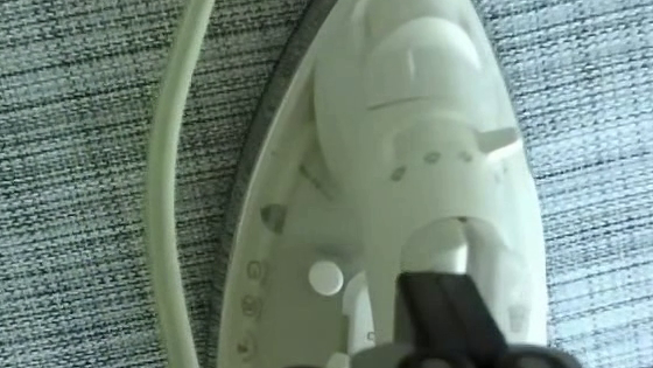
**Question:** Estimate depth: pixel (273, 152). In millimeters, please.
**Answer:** 257 mm

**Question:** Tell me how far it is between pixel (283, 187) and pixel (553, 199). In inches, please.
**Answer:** 4.3 in

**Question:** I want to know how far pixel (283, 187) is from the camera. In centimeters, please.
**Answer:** 25.6 cm

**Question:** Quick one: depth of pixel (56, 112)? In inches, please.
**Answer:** 11.3 in

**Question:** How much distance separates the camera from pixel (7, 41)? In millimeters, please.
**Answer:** 281 mm

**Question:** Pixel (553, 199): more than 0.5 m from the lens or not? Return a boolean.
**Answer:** false

